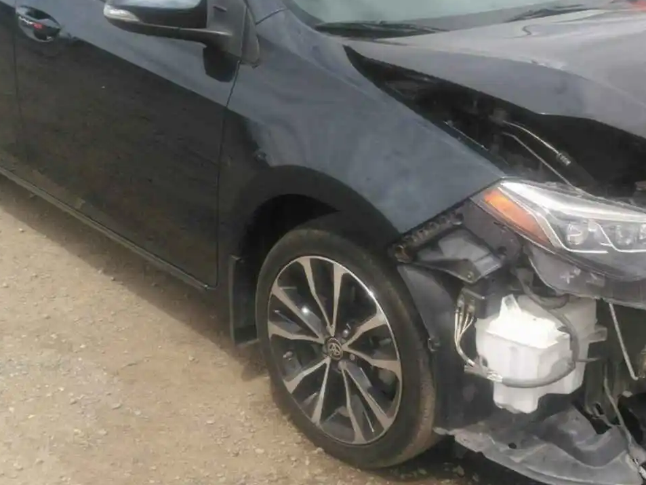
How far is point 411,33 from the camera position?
3068mm

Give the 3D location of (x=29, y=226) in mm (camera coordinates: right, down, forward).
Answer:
(-1321, -73, 4862)

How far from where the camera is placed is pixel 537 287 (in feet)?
8.16

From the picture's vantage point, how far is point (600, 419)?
2605 millimetres

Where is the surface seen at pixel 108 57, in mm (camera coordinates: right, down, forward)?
(-721, -629, 3591)

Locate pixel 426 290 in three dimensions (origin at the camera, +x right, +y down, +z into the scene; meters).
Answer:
(0.26, 0.12, 2.61)

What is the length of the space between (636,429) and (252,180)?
4.22ft

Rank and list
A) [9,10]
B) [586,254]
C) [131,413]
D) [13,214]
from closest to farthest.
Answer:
[586,254] → [131,413] → [9,10] → [13,214]

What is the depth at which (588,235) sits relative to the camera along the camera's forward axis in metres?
2.38

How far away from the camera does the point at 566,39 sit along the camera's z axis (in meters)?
2.83

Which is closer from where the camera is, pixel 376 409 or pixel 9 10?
pixel 376 409

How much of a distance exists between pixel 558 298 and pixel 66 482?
5.03 ft

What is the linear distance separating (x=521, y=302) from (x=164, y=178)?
143 cm

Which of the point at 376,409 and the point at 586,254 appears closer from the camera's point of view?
the point at 586,254

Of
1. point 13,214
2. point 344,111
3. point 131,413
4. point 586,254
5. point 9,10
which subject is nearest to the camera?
point 586,254

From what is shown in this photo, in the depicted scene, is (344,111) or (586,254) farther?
(344,111)

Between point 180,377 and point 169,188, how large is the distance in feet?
2.14

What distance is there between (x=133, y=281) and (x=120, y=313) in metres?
0.29

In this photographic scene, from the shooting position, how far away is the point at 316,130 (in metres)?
2.85

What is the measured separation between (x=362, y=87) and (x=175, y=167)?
0.85 m

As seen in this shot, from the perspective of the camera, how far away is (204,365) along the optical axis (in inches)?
144

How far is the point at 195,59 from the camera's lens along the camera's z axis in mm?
3269

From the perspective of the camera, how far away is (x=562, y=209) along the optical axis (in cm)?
242
